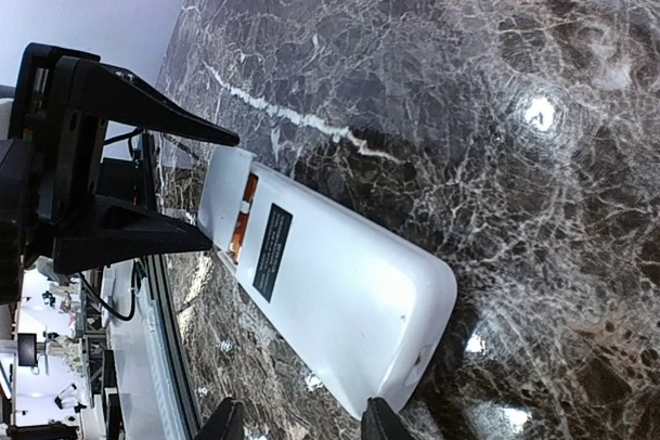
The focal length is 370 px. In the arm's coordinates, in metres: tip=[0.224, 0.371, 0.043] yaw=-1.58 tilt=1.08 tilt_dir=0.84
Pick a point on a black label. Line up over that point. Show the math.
Black label: pixel (281, 219)
Where the gripper would land: (345, 404)
Error right in the image ≈ -0.036 m
Error up in the image ≈ 0.063 m
Image right, in the arm's axes = (cos(yaw), sin(yaw)) = (cos(-1.58), sin(-1.58)) = (-0.009, -1.000)
Image up, in the arm's axes = (-sin(yaw), cos(yaw)) = (1.000, -0.009)
Move = error right × image right + error up × image up = -0.036 × (-0.009, -1.000) + 0.063 × (1.000, -0.009) = (0.063, 0.035) m
New position = tip + move = (0.224, 0.371) + (0.063, 0.035) = (0.287, 0.406) m
Length of the move = √(0.063² + 0.035²) = 0.072 m
Lined up to begin with (within 0.02 m)? 0.072 ≥ 0.02, so no
